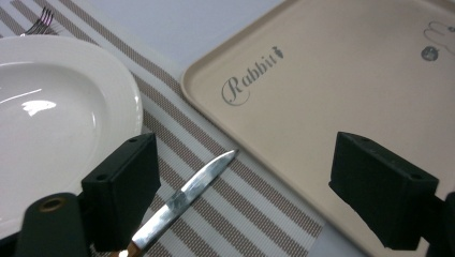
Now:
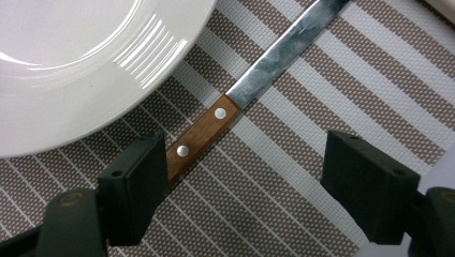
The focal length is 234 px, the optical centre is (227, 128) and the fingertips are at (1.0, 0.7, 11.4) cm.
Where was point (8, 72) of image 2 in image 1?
out of view
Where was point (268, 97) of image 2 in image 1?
[165, 238]
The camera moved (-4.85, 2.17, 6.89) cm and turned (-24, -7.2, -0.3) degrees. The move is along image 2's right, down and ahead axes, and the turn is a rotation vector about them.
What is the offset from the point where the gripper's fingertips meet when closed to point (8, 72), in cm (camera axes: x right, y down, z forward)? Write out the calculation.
In image 1: out of view, so can't triangulate
Depth by eye: about 13.0 cm
Right of the camera: about -12.3 cm
Down from the camera: about -3.2 cm
Offset = (right, down, depth) - fingertips = (-12.3, -3.2, 13.0) - (1.0, 0.7, 11.4) = (-13.3, -3.9, 1.6) cm
If I closed now, would that point be between the fingertips? no
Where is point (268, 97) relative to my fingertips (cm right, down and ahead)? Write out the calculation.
In image 1: (165, 238)
Lens distortion: small
Without the rotation = (165, 238) rotated by (24, 7.2, 0.3) degrees = (200, 131)
Shift in x = 200 - 268 = -68 px
Pixels from centre = 200 - 227 = -27 px
Depth = (focal length * move right - pixels from centre * move ahead) / shift = (234 * (-4.85) - (-27) * 6.89) / (-68) = (-1134.9 - (-186.03)) / (-68) = -948.87 / (-68) = 14.0 cm
Right of the camera = (x - centre x) * depth / focal length = (268 - 227) * 14.0 / 234 = 2.5 cm
Down from the camera = (y - centre y) * depth / focal length = (97 - 128) * 14.0 / 234 = -1.9 cm
Offset = (right, down, depth) - fingertips = (2.5, -1.9, 14.0) - (1.0, 0.7, 11.4) = (1.5, -2.6, 2.6) cm
If I closed now, would that point be between the fingertips? no
